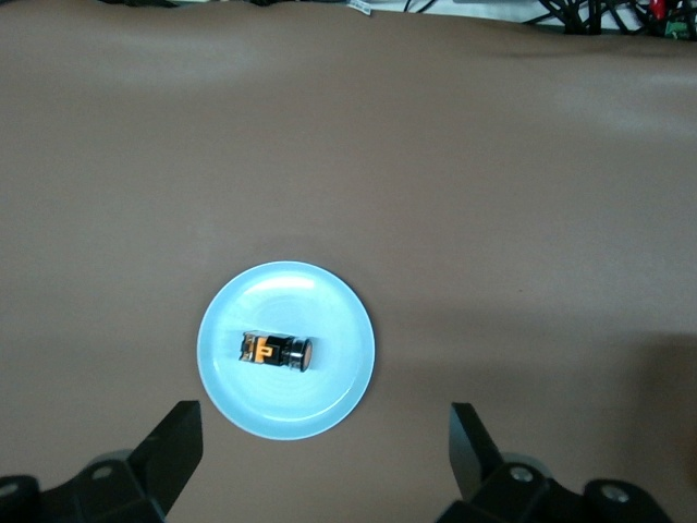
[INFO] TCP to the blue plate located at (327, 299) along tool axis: 28.9 cm.
